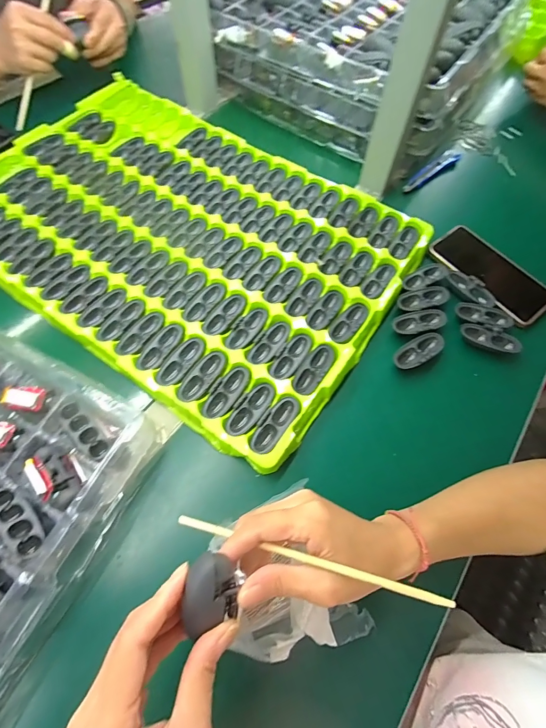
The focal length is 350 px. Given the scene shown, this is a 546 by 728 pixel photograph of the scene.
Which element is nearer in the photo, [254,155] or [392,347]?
[392,347]

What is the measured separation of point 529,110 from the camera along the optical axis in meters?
0.636

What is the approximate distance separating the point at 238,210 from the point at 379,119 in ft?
0.711

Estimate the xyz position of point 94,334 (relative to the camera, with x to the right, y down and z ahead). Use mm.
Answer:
(-205, -34, 396)

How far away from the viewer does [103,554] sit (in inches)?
12.43

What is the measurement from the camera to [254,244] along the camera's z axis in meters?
0.455

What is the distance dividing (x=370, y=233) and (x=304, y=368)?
228 mm

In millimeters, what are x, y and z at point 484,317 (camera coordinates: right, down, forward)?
(257, -56, 421)

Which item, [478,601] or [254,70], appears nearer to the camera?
[254,70]

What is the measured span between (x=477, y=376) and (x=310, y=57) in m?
0.498

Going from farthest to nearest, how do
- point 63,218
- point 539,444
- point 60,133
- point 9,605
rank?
1. point 539,444
2. point 60,133
3. point 63,218
4. point 9,605

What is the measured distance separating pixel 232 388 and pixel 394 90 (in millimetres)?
404

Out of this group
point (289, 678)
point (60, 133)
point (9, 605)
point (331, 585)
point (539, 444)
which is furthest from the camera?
point (539, 444)

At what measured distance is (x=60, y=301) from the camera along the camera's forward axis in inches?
16.18

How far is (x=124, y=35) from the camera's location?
583 mm

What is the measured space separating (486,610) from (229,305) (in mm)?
1006

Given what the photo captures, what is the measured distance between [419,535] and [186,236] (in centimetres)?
43.1

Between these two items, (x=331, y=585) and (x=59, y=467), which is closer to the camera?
(x=331, y=585)

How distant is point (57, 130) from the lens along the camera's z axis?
532 mm

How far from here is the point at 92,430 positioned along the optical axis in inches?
12.25

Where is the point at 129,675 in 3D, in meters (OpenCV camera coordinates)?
(-0.076, 0.164, 0.182)

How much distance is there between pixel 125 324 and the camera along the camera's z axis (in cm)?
40.7

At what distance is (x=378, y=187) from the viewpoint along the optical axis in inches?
20.38
